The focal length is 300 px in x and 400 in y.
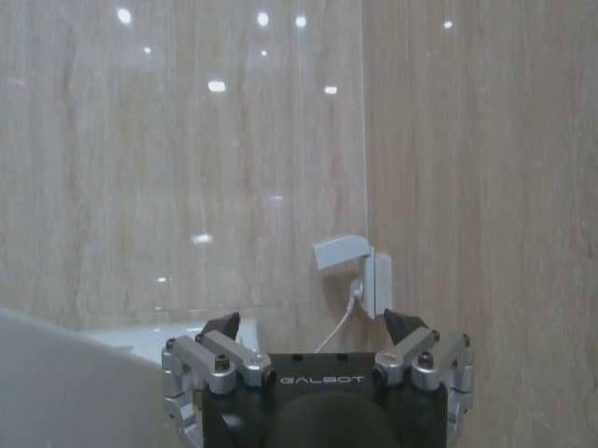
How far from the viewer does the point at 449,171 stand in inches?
15.39

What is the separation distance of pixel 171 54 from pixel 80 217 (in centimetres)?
35.4

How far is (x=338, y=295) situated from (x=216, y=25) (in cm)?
57.6

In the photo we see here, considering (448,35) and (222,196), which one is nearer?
(448,35)

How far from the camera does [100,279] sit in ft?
2.239

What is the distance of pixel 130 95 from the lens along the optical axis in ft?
2.340

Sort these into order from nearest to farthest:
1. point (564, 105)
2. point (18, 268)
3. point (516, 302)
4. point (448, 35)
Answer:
1. point (564, 105)
2. point (516, 302)
3. point (448, 35)
4. point (18, 268)

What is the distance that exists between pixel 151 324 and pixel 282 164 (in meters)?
0.407

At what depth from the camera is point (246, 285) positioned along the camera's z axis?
705mm

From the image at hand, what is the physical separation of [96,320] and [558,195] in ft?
2.681

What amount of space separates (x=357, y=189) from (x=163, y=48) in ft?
1.751

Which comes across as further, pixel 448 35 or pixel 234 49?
pixel 234 49

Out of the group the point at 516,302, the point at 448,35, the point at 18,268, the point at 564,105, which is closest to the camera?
the point at 564,105

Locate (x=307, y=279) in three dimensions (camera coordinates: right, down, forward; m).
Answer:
(0.014, 0.090, 0.715)

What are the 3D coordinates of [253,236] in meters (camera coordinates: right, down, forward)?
(-0.113, 0.014, 0.714)

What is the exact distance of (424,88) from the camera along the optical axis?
454 mm

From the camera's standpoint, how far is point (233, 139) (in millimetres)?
724

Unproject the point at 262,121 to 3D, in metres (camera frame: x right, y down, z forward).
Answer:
(-0.096, -0.194, 0.732)

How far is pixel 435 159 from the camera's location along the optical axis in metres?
0.427

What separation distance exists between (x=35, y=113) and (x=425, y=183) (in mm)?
853

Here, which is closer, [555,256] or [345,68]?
[555,256]

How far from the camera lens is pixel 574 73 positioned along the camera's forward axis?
22.8 cm

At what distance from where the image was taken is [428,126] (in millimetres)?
446
